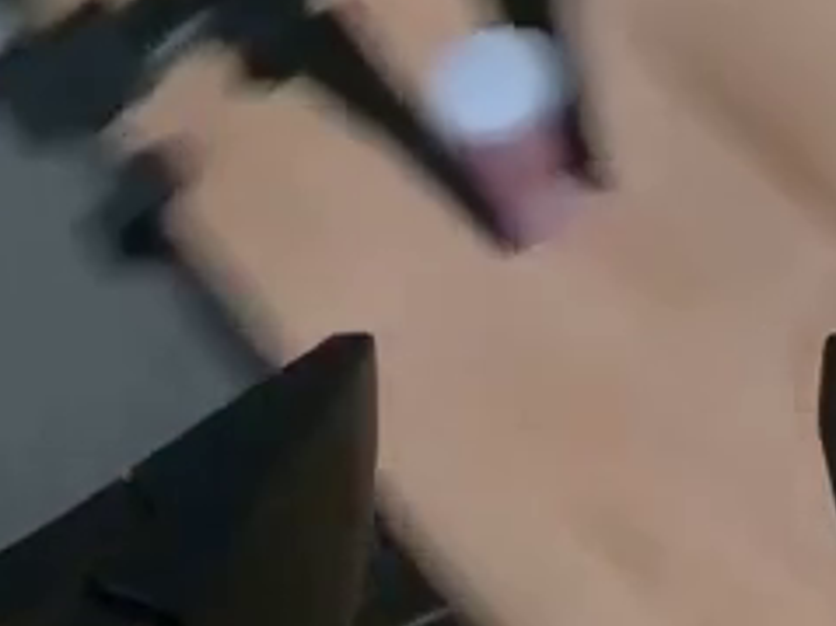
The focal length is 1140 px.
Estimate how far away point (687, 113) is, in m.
0.424
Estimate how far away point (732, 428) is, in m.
0.398
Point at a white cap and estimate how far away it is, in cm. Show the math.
Position in the image: (494, 82)
Edge pixels: (428, 83), (564, 83)
Apparent size = 564 - 428 = 136 px
True size: about 3.2 cm
Depth = focal length * true size / apparent size = 1140 * 3.2 / 136 = 26.8 cm
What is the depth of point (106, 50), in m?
0.232
